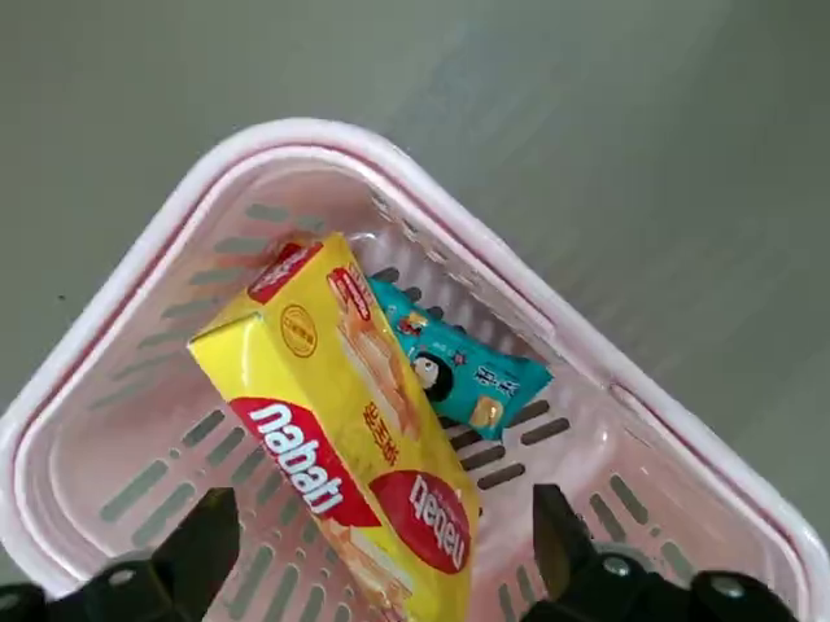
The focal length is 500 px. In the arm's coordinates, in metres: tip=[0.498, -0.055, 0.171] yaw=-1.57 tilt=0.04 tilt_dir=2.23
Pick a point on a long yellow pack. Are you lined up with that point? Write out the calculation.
Long yellow pack: at (357, 441)
Spot straight below the gripper: (407, 385)
Offset right in the image ~ -0.019 m
Offset up in the image ~ -0.010 m
Image right, in the arm's axes = (cos(yaw), sin(yaw)) = (cos(-1.57), sin(-1.57)) = (0.001, -1.000)
Image up, in the arm's axes = (-sin(yaw), cos(yaw)) = (1.000, 0.001)
Move = offset right * image right + offset up * image up = -0.019 * (0.001, -1.000) + (-0.010) * (1.000, 0.001) = (-0.010, 0.019) m
Target = tip + move = (0.498, -0.055) + (-0.010, 0.019) = (0.488, -0.036) m
Length of the move = sqrt((-0.010)**2 + 0.019**2) = 0.021 m
Lined up (within 0.02 m)? 0.021 >= 0.02, so no
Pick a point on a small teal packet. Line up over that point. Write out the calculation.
Small teal packet: at (454, 368)
Spot straight below the gripper: (407, 385)
Offset right in the image ~ 0.026 m
Offset up in the image ~ 0.005 m
Image right, in the arm's axes = (cos(yaw), sin(yaw)) = (cos(-1.57), sin(-1.57)) = (0.001, -1.000)
Image up, in the arm's axes = (-sin(yaw), cos(yaw)) = (1.000, 0.001)
Move = offset right * image right + offset up * image up = 0.026 * (0.001, -1.000) + 0.005 * (1.000, 0.001) = (0.005, -0.026) m
Target = tip + move = (0.498, -0.055) + (0.005, -0.026) = (0.503, -0.081) m
Length of the move = sqrt(0.005**2 + (-0.026)**2) = 0.026 m
Lined up to begin with (within 0.02 m)? 0.026 >= 0.02, so no
